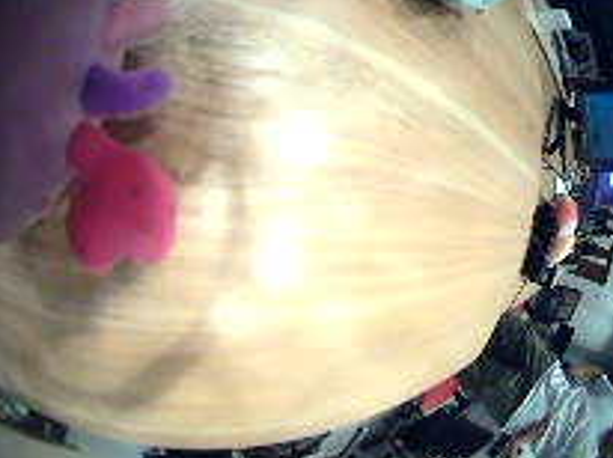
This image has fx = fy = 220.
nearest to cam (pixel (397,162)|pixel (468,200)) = pixel (397,162)
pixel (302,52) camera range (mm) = 87
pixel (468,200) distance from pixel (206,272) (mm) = 201
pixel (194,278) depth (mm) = 101
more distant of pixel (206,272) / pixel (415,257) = pixel (415,257)
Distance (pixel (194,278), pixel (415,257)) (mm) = 142
